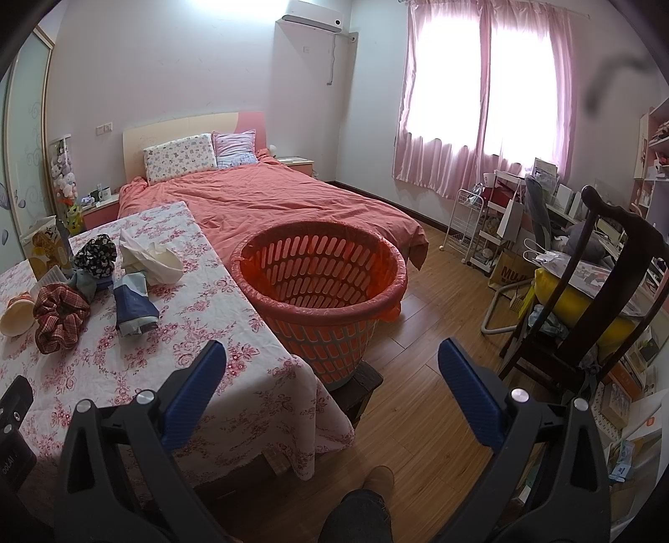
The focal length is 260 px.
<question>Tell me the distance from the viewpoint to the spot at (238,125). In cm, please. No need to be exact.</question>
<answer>The depth of the spot at (238,125) is 217 centimetres.</answer>
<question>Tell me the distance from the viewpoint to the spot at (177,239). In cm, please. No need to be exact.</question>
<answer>The depth of the spot at (177,239) is 40 centimetres.</answer>
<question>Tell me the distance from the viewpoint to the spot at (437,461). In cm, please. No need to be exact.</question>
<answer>The depth of the spot at (437,461) is 70 centimetres.</answer>
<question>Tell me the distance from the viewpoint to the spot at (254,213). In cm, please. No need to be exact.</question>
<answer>The depth of the spot at (254,213) is 121 centimetres.</answer>
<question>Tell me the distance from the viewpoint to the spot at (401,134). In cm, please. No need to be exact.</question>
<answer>The depth of the spot at (401,134) is 237 centimetres.</answer>
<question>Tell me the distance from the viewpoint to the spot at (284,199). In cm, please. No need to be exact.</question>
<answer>The depth of the spot at (284,199) is 139 centimetres.</answer>
